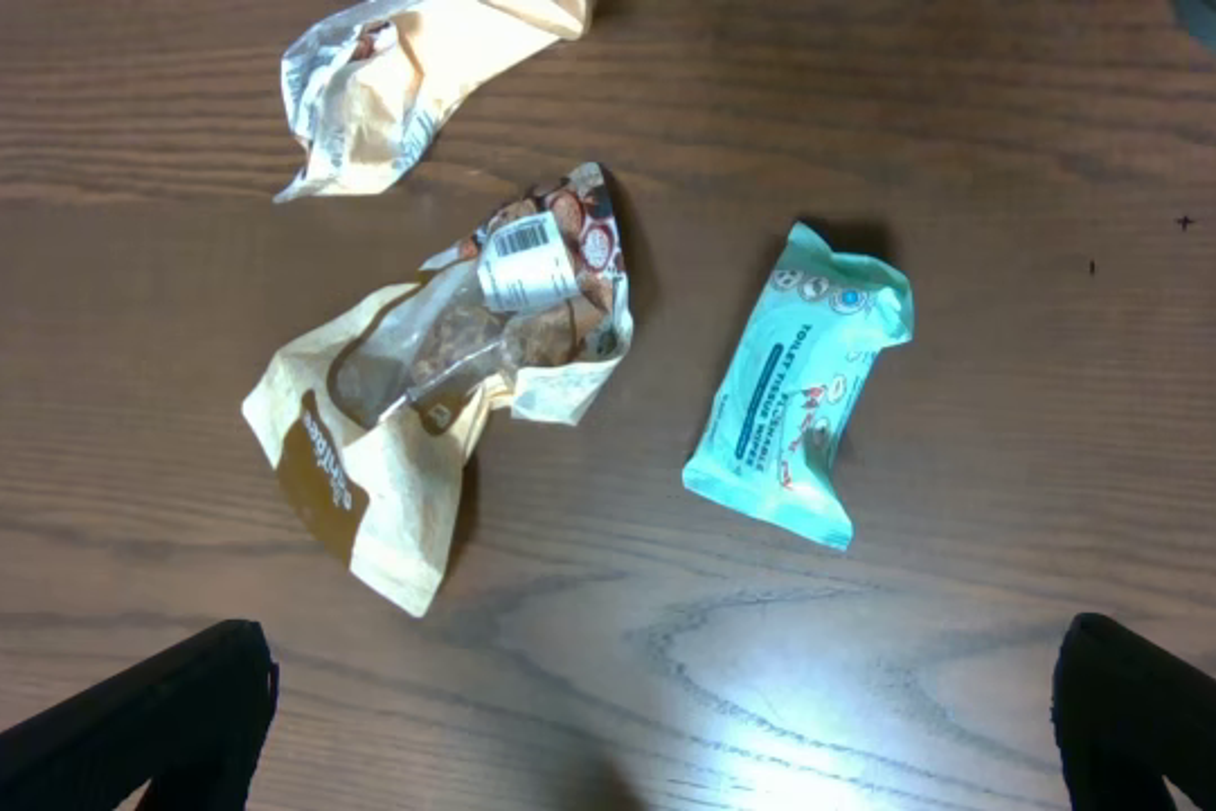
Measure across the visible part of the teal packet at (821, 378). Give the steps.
Physical size ≈ 11.3 cm
Endpoints: (760, 519), (874, 259)
Size in pixels = √((874 − 760)² + (519 − 259)²) = 284 px
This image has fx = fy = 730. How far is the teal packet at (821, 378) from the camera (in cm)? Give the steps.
Distance from the camera = focal length × physical size ÷ size in pixels = 730 × 11.3 ÷ 284 = 29.0 cm
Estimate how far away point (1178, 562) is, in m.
0.299
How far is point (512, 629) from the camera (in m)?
0.361
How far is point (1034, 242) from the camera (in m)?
0.308
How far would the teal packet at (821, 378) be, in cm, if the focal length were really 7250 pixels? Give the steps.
Distance from the camera = focal length × physical size ÷ size in pixels = 7250 × 11.3 ÷ 284 = 288.5 cm
